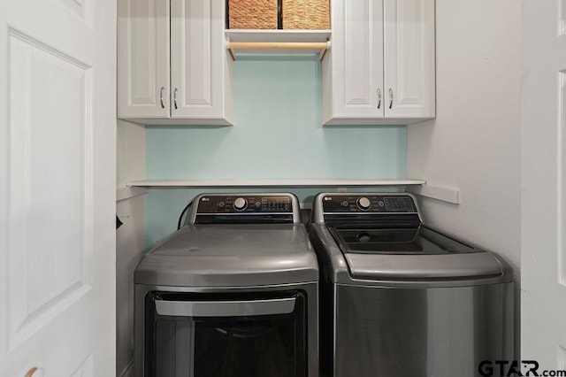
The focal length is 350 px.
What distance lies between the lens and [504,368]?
117 cm

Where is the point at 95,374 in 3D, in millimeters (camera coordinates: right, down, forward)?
(-458, 454, 842)

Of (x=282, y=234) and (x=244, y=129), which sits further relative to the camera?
(x=244, y=129)

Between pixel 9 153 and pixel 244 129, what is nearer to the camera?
pixel 9 153

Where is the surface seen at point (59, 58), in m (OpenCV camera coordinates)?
(-0.45, -0.26, 0.70)

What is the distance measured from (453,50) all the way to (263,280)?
1.33m

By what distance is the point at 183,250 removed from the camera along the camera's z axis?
1294 millimetres

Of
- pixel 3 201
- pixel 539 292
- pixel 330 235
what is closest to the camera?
pixel 3 201

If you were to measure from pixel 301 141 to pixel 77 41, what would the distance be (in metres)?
1.46

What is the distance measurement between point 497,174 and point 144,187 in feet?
5.80

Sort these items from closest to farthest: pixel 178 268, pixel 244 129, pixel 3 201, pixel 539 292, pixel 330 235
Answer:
pixel 3 201
pixel 539 292
pixel 178 268
pixel 330 235
pixel 244 129

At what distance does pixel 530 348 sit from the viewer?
0.87 m

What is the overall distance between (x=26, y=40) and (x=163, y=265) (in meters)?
0.80

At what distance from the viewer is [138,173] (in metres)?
1.95

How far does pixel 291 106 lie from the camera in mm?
2092

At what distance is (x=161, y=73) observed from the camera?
1.70m

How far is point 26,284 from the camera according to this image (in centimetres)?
61

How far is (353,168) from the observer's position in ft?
6.95

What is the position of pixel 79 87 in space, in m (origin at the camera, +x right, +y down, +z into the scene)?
(-0.46, -0.23, 0.77)

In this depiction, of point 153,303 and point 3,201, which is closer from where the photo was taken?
point 3,201

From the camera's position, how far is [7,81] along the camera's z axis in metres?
0.56

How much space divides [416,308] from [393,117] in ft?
3.16

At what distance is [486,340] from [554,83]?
0.84m
